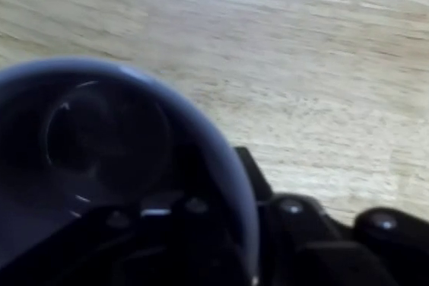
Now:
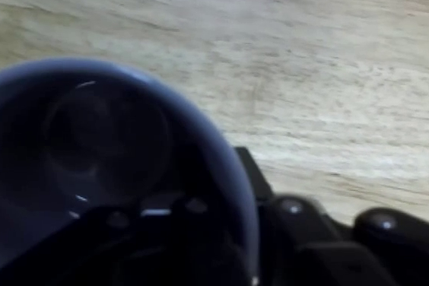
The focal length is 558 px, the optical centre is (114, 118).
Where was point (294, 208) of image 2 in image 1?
on the gripper
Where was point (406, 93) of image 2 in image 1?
[328, 121]
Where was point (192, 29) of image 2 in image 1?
[143, 59]
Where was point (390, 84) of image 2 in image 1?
[314, 113]
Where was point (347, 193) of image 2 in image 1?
hidden
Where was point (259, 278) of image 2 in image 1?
on the gripper
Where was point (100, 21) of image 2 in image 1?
[62, 49]
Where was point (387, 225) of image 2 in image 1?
on the gripper
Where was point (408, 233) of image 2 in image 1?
on the gripper
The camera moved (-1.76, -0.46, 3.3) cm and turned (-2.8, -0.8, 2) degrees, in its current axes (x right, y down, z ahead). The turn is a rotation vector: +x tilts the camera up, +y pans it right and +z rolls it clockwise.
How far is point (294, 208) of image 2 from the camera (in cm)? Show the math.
Match in image 1: it moves with the camera, so can't triangulate
Depth: about 12.8 cm
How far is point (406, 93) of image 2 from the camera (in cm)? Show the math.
Match in image 1: (328, 121)
Lens distortion: small
Without the rotation = (328, 121) rotated by (2.8, 0.8, -2) degrees = (337, 86)
Disparity in x = 337 - 406 = -69 px
Pixels from centre = 337 - 114 = 223 px
Depth = (focal length * move right - pixels from centre * move ahead) / disparity = (558 * (-1.76) - 223 * 3.3) / (-69) = (-982.08 - 735.9) / (-69) = -1717.98 / (-69) = 24.9 cm
